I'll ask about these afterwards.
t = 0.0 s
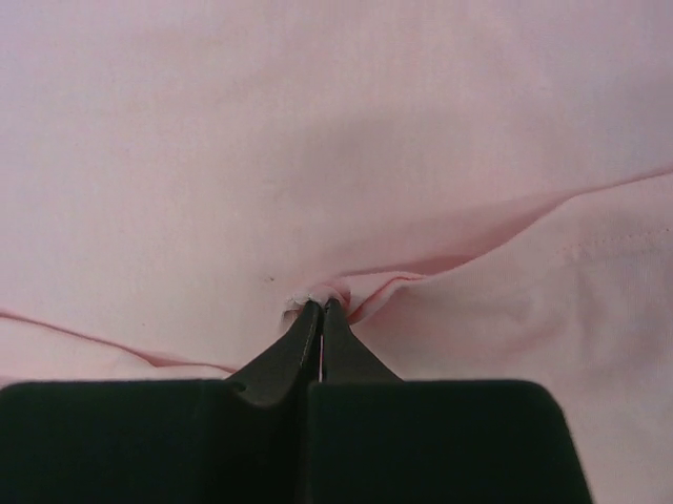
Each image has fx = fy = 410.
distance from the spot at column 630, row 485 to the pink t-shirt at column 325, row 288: 139mm
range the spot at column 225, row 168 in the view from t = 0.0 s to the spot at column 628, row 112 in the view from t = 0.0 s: 147mm
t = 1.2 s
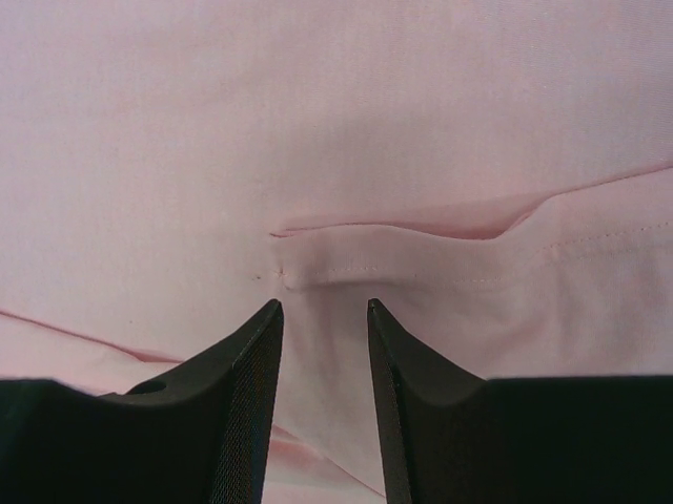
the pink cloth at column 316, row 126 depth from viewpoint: 158mm
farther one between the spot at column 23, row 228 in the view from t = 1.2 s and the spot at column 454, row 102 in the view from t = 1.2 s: the spot at column 23, row 228 in the view from t = 1.2 s
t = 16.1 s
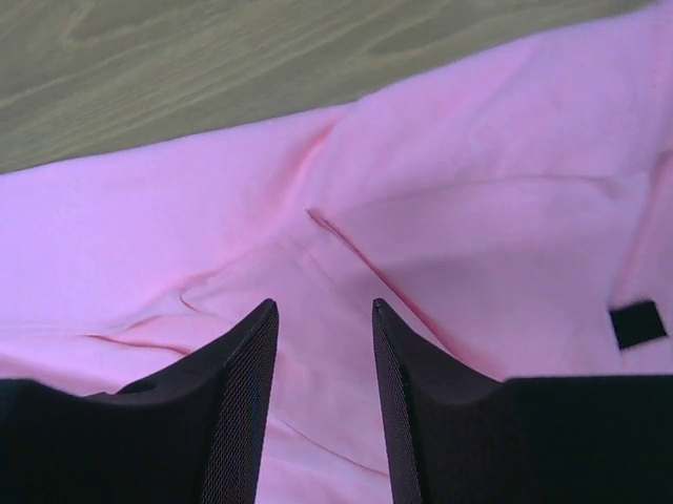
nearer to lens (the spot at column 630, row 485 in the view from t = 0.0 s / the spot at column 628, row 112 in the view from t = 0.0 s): the spot at column 628, row 112 in the view from t = 0.0 s
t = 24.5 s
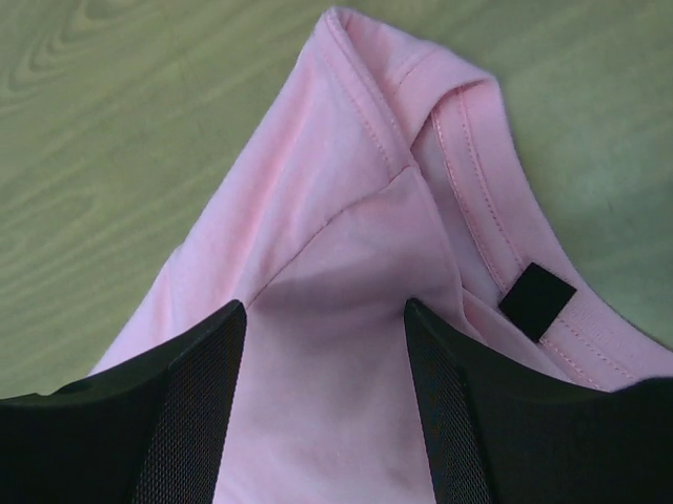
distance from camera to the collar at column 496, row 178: 133mm
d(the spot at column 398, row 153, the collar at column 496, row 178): 33mm
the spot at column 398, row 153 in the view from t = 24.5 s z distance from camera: 137mm
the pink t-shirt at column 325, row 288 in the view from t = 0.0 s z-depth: 166mm
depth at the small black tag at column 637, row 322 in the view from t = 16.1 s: 159mm
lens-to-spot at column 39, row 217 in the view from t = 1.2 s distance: 197mm
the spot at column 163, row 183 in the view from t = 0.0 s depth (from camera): 179mm
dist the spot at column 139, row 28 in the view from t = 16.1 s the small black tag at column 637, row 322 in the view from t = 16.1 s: 269mm
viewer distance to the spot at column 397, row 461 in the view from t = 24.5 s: 157mm
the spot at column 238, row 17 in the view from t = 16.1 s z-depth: 195mm
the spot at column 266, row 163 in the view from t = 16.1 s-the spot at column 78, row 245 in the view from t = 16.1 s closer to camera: the spot at column 266, row 163 in the view from t = 16.1 s
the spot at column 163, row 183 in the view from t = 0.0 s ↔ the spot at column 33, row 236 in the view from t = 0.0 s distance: 81mm
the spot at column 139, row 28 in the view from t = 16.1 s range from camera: 212mm
